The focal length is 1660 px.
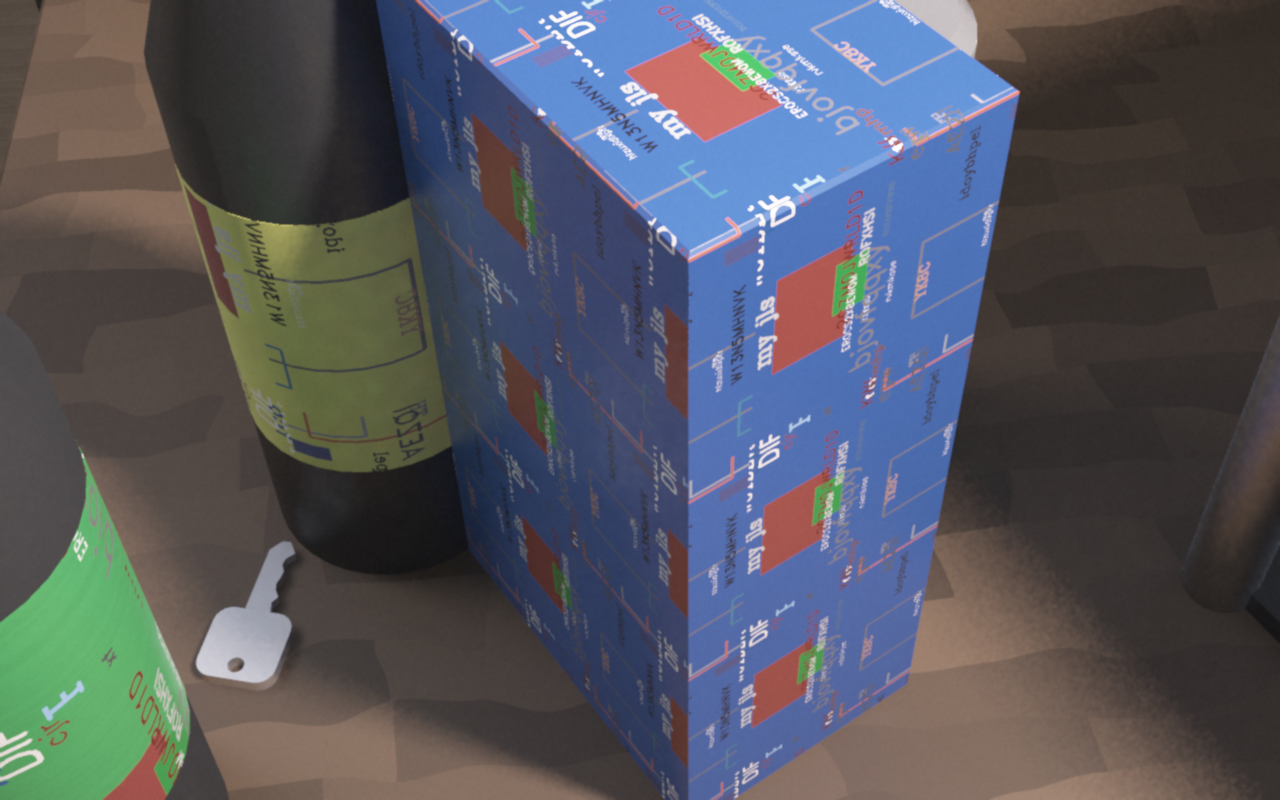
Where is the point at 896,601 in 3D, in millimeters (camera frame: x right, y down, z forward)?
(53, 42, 344)

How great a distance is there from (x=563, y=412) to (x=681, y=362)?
0.059 metres

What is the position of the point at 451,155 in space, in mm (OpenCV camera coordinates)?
(-33, -43, 288)

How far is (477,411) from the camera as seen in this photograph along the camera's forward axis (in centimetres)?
34.6

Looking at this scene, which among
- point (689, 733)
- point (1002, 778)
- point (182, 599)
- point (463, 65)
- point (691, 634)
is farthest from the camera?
point (182, 599)

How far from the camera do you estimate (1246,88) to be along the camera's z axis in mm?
516

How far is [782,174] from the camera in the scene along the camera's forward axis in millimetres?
238

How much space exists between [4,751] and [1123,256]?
325mm

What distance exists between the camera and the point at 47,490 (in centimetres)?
25.7

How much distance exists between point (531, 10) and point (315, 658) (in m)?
0.182

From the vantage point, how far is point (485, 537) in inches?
15.22

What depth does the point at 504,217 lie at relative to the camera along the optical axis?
11.03 inches

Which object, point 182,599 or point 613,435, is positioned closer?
point 613,435

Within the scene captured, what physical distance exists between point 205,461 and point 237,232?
12.1cm

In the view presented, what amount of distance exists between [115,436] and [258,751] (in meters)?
0.106

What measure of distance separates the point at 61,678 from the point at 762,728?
0.142 meters

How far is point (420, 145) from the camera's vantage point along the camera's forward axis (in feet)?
0.983

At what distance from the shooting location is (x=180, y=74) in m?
0.299

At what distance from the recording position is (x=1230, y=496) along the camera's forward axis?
363mm

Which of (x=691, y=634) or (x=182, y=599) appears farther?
(x=182, y=599)

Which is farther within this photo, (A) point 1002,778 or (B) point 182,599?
(B) point 182,599

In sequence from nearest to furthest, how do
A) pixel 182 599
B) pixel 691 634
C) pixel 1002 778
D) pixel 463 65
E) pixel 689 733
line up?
pixel 463 65 → pixel 691 634 → pixel 689 733 → pixel 1002 778 → pixel 182 599

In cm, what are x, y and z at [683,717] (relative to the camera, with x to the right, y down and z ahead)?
(0.8, 6.2, 32.2)
